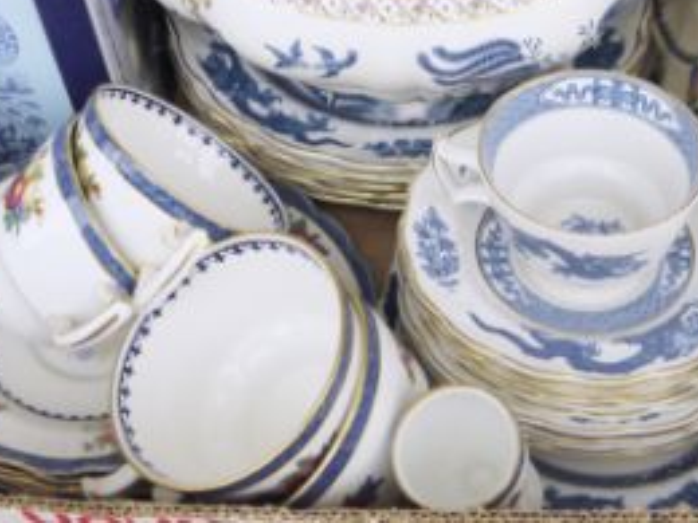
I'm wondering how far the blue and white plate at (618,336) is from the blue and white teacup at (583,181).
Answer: Straight line: 7.6 centimeters.
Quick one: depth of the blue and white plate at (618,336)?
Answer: Looks like 80.8 centimeters.
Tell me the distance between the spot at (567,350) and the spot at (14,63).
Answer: roughly 28.8 centimeters
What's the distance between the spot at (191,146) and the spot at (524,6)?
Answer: Roughly 16.7 centimeters.
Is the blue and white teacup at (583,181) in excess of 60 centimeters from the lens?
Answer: Yes
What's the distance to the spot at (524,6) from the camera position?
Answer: Estimated at 84.4 centimeters.
